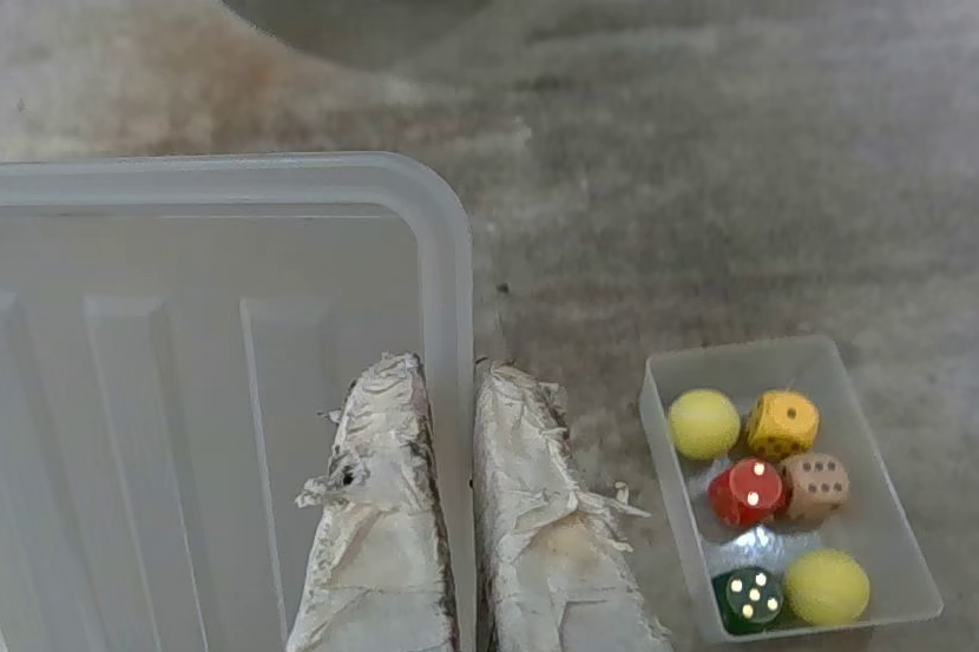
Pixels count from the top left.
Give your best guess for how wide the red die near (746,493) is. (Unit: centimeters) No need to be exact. Around 6 cm.
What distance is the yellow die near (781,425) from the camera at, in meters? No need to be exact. Around 0.71 m.
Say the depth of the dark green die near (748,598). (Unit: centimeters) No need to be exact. Around 64 cm.
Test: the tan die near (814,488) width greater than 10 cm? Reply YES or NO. NO.
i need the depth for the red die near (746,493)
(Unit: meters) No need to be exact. Around 0.68 m.
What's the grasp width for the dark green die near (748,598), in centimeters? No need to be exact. Around 6 cm.
